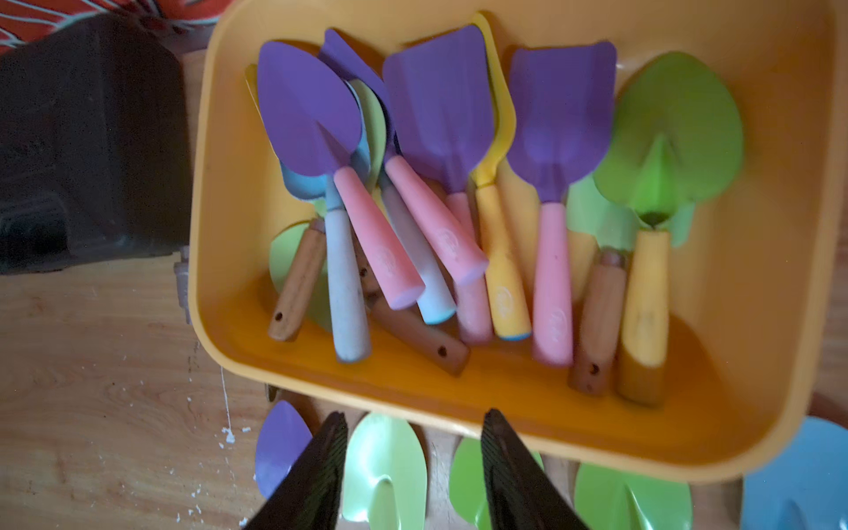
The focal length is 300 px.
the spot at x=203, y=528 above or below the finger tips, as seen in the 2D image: Below.
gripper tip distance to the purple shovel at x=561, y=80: 21.1 centimeters.
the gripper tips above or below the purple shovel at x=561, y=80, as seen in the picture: Below.
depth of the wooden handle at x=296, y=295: 22.0 centimeters.
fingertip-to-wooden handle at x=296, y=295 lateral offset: Left by 9.0 centimeters.
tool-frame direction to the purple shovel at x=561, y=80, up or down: Up.
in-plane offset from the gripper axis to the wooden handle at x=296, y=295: Left by 9.0 centimeters, down by 3.3 centimeters.
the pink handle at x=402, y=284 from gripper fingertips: 9.0 centimeters.
